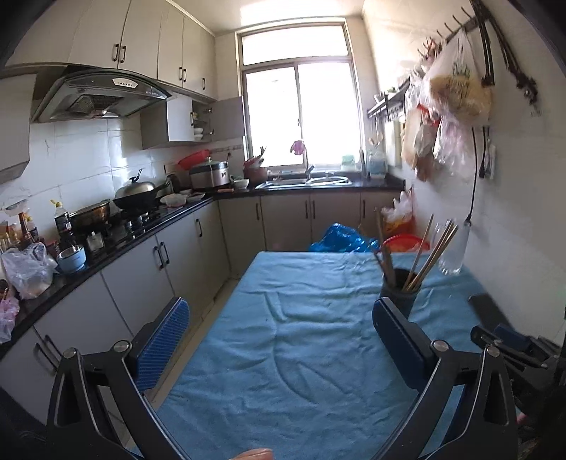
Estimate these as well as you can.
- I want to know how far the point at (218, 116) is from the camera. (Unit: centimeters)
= 190.7
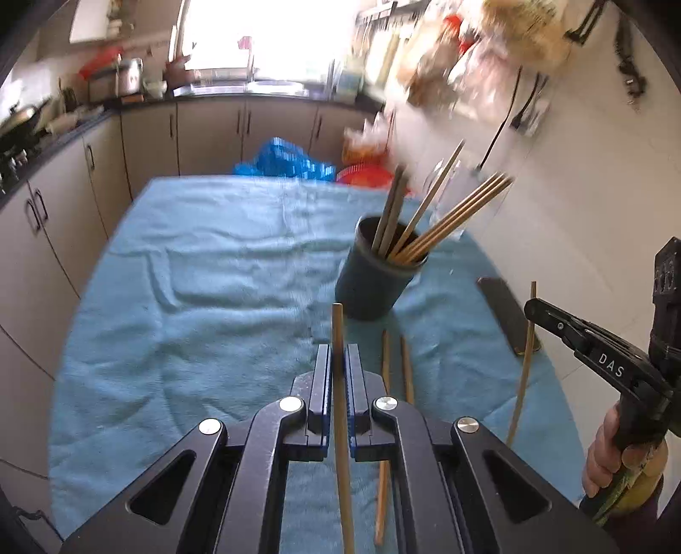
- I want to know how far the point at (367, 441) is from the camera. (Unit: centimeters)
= 6.8
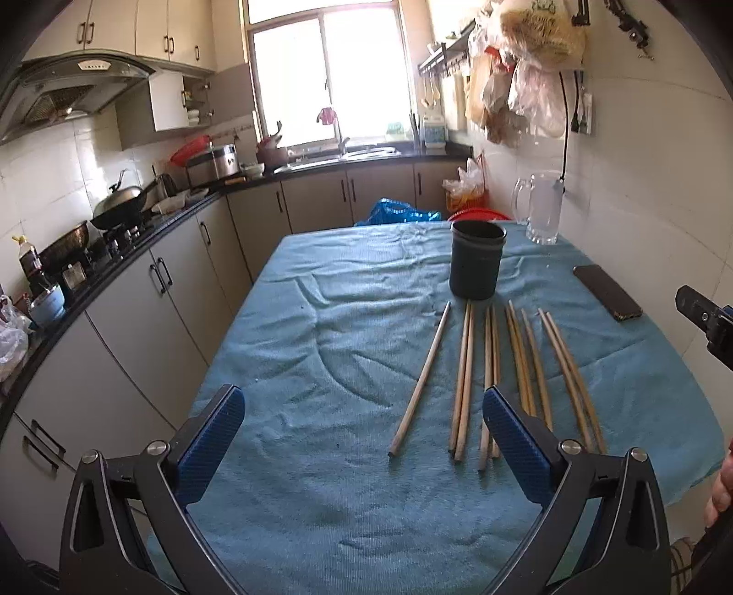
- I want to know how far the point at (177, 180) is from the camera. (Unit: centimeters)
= 146.8
